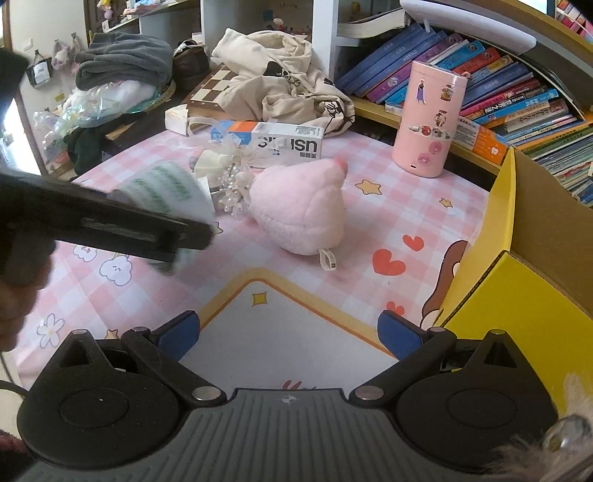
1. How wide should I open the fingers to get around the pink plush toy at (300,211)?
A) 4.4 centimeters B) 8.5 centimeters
B
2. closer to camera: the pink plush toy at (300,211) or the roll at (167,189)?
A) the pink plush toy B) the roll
B
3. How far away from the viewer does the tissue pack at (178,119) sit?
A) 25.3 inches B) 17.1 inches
B
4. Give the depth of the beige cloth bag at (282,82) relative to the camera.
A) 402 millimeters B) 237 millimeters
A
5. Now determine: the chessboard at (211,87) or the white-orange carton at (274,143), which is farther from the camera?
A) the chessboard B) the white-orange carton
A
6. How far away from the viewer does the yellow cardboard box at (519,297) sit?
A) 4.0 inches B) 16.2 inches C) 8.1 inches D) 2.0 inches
A
